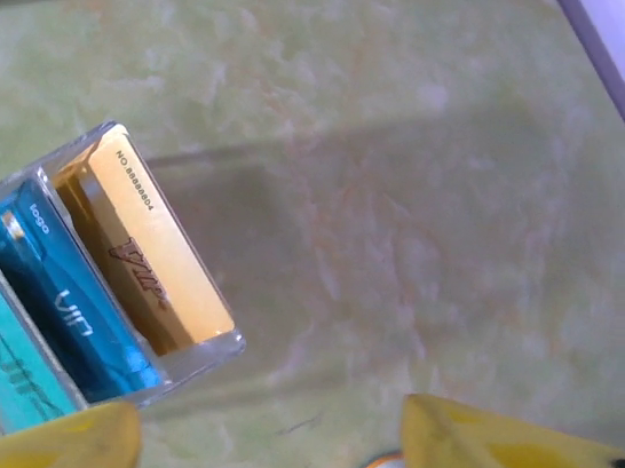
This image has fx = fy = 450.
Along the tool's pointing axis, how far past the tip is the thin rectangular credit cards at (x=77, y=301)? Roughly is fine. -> 84 mm
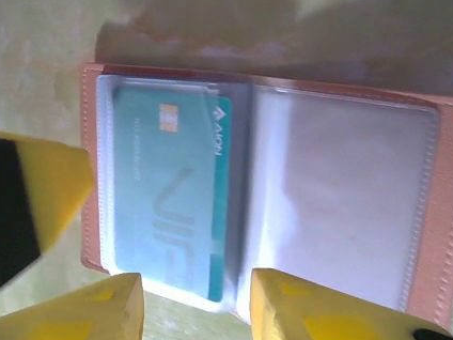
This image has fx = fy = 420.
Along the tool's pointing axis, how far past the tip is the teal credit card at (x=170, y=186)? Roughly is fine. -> 77 mm
